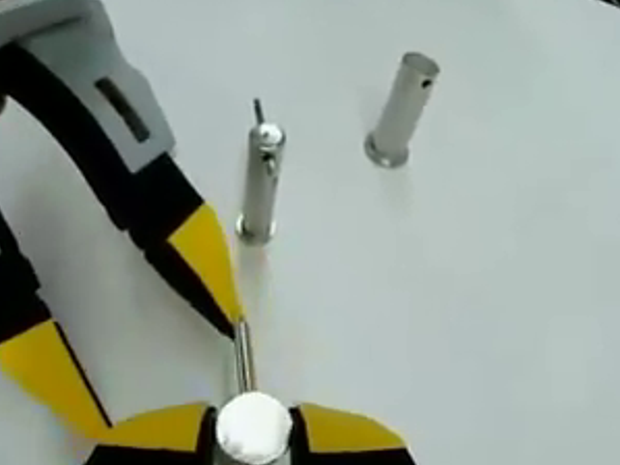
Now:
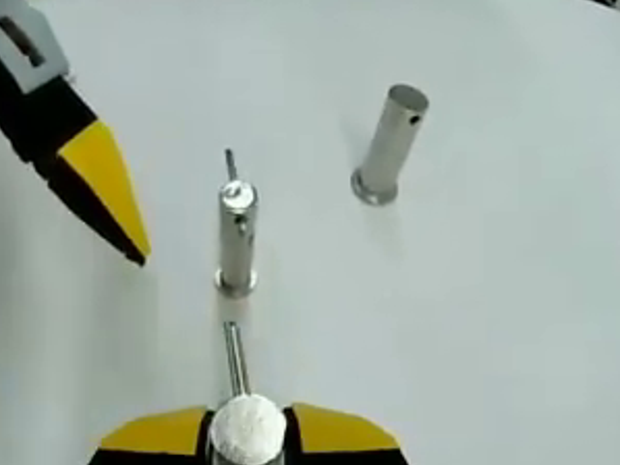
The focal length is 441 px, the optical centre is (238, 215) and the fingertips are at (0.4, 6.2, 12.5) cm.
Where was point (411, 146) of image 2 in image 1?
[423, 110]
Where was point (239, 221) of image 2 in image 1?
[267, 158]
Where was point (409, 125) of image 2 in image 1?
[421, 89]
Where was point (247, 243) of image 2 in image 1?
[271, 185]
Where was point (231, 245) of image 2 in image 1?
[255, 187]
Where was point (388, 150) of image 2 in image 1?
[401, 113]
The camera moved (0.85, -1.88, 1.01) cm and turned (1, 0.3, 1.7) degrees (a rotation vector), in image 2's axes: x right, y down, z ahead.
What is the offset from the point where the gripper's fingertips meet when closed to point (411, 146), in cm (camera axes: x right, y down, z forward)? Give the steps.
In image 1: (423, 110)
Lens distortion: too large to triangulate
Depth: about 19.4 cm
Right of the camera: about 8.2 cm
Down from the camera: about -3.3 cm
From the fingertips = (right, down, depth) - fingertips = (8.2, -3.3, 19.4) - (0.4, 6.2, 12.5) = (7.8, -9.5, 6.9) cm
Between the fingers? no
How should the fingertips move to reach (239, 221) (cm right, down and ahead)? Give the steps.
In image 1: (267, 158)
Lens distortion: small
Without the rotation = (267, 158) rotated by (-1, -0.3, -1.7) degrees = (263, 165)
Parallax in y = 165 - 221 = -56 px
Pixels from centre = 165 - 215 = -50 px
Depth = (focal length * move down - pixels from centre * move ahead) / parallax = (441 * (-1.88) - (-50) * 1.01) / (-56) = (-829.08 - (-50.5)) / (-56) = -778.58 / (-56) = 13.9 cm
Right of the camera = (x - centre x) * depth / focal length = (239 - 238) * 13.9 / 441 = 0.0 cm
Down from the camera = (y - centre y) * depth / focal length = (221 - 215) * 13.9 / 441 = 0.2 cm
From the fingertips = (right, down, depth) - fingertips = (0.0, 0.2, 13.9) - (0.4, 6.2, 12.5) = (-0.4, -6.0, 1.4) cm
Between the fingers? no
